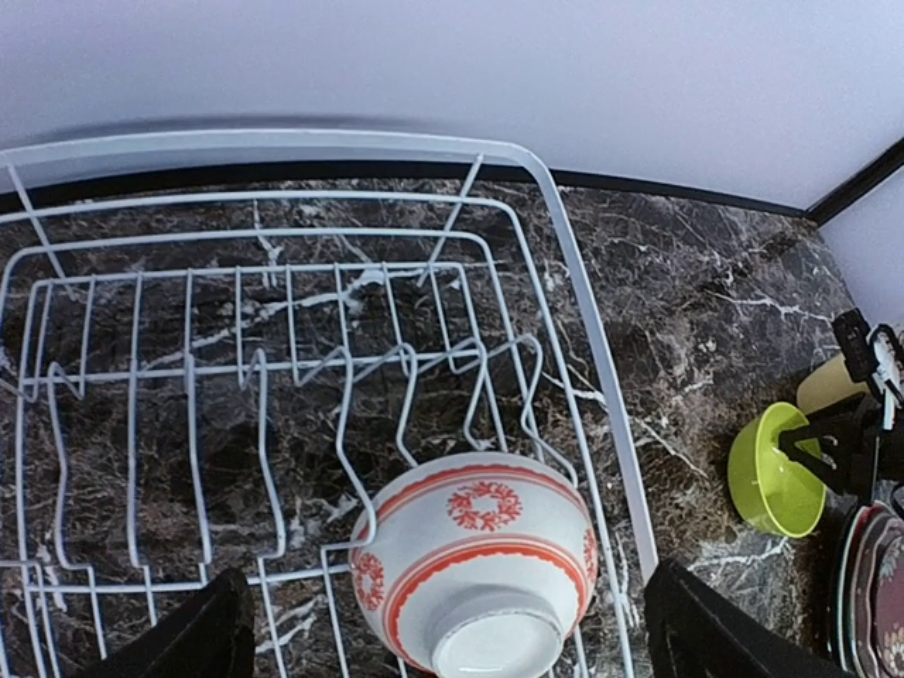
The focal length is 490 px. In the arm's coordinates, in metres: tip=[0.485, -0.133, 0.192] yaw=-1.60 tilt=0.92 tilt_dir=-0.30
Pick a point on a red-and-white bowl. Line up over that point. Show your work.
Red-and-white bowl: at (480, 572)
Going straight down, the gripper lands at: (374, 581)
Offset right in the image ≈ 0.033 m
Offset up in the image ≈ 0.004 m
Image right, in the arm's axes = (cos(yaw), sin(yaw)) = (cos(-1.60), sin(-1.60)) = (-0.029, -1.000)
Image up, in the arm's axes = (-sin(yaw), cos(yaw)) = (1.000, -0.029)
Move = offset right × image right + offset up × image up = 0.033 × (-0.029, -1.000) + 0.004 × (1.000, -0.029) = (0.003, -0.033) m
New position = tip + move = (0.485, -0.133) + (0.003, -0.033) = (0.488, -0.166) m
Distance to move = √(0.003² + (-0.033)²) = 0.033 m
Lined up to begin with (within 0.02 m)? 0.033 ≥ 0.02, so no
